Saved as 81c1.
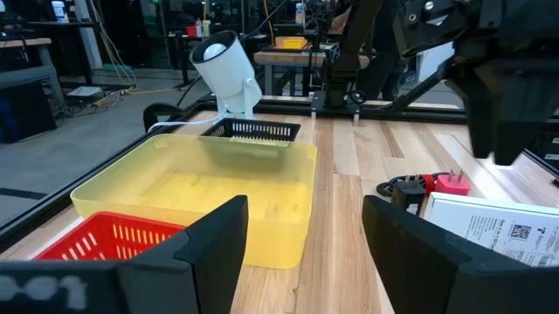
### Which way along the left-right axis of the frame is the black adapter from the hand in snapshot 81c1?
right

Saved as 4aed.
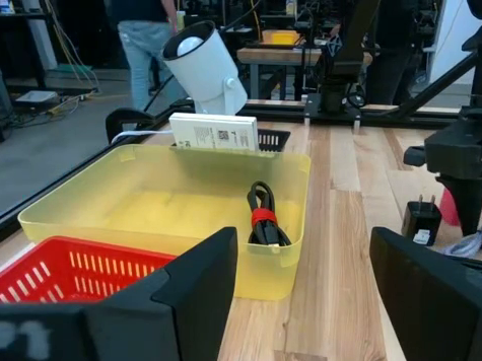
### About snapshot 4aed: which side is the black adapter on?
right

